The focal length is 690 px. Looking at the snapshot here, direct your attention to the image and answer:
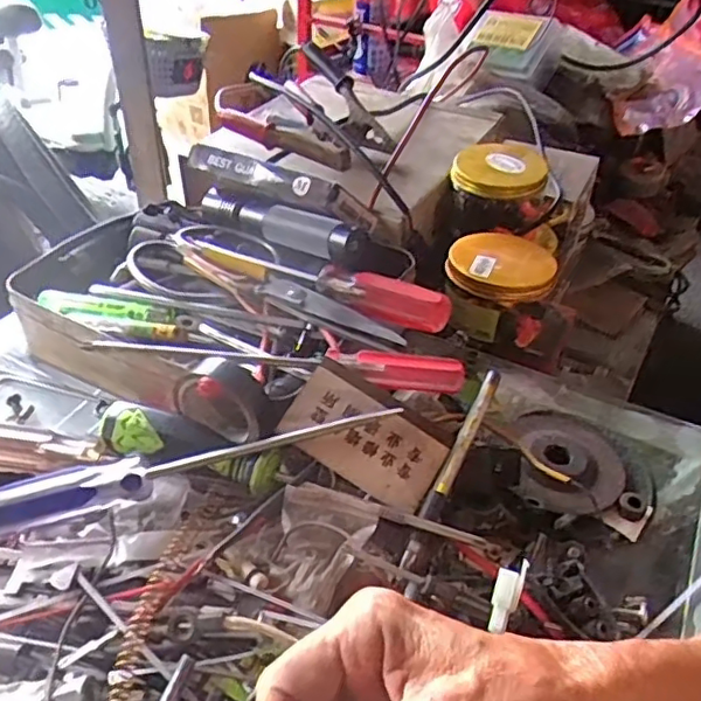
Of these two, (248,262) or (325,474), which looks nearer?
(325,474)

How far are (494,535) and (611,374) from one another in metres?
0.37

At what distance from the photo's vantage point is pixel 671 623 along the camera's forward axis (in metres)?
0.37

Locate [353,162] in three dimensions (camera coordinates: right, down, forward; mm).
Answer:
(2, -155, 568)

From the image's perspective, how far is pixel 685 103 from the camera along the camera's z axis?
3.230 ft

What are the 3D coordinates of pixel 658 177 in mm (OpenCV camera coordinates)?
(444, -250, 990)

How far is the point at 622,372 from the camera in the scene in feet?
2.36

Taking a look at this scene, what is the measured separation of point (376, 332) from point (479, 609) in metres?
0.18

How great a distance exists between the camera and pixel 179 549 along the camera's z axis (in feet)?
1.20

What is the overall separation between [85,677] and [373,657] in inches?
6.15

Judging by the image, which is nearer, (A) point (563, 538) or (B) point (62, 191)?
(A) point (563, 538)

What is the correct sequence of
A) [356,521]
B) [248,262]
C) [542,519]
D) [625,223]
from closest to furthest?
[356,521] → [542,519] → [248,262] → [625,223]

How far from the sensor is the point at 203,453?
376 millimetres

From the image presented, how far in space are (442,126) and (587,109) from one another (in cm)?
37.6

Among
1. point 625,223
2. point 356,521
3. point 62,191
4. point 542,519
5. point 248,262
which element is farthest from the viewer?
point 62,191

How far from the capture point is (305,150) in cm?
59.0

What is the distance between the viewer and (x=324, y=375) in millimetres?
396

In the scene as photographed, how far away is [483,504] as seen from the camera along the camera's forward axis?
1.332ft

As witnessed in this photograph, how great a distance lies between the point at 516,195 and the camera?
23.17 inches

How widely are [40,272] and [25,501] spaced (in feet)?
0.67

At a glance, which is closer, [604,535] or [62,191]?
[604,535]

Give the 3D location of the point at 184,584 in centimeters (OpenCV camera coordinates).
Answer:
(-8.5, 12.0, 35.0)

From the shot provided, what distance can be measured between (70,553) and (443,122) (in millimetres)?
552
